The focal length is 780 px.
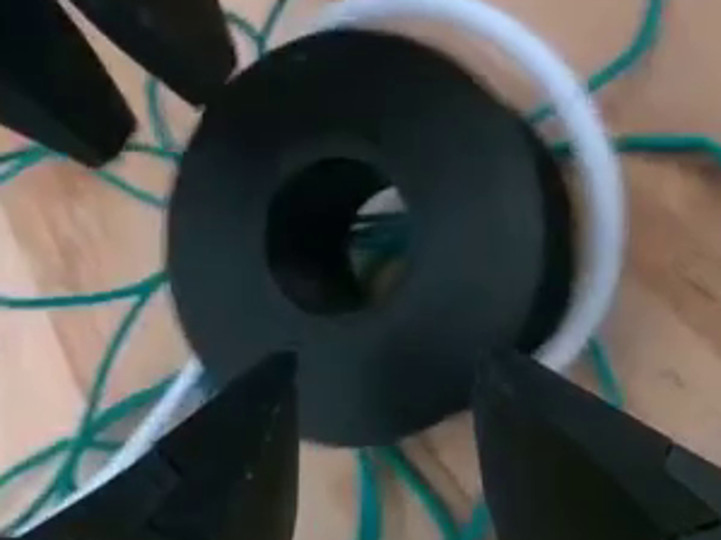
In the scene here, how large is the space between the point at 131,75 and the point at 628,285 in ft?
0.510

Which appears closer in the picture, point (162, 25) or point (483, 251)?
point (162, 25)

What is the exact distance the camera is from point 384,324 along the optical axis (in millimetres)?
126

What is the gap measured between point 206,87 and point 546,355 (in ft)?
0.216

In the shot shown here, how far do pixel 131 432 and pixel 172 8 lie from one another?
4.86 inches

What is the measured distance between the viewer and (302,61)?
131mm

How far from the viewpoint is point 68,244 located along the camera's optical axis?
0.730 ft

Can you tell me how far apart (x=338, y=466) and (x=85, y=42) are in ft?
0.314

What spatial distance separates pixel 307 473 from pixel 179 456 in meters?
0.098

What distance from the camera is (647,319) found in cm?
14.2

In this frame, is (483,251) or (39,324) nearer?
(483,251)

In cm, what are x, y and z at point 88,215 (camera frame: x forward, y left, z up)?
(22.2, 7.9, 1.6)

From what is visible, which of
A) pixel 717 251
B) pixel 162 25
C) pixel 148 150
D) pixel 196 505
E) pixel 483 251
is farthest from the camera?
pixel 148 150

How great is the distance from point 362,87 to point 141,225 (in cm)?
10.4

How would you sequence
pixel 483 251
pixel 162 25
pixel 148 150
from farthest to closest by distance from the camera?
pixel 148 150 → pixel 483 251 → pixel 162 25

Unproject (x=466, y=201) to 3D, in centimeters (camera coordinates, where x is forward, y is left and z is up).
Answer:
(12.1, -1.6, 1.1)

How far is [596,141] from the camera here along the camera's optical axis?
0.393 feet

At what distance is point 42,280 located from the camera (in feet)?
0.733

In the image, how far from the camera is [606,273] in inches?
4.81

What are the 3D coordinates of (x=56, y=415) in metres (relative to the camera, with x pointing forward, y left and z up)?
(0.206, 0.081, -0.039)

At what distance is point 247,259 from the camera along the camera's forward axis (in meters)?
0.136

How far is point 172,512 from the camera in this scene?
6.1 centimetres
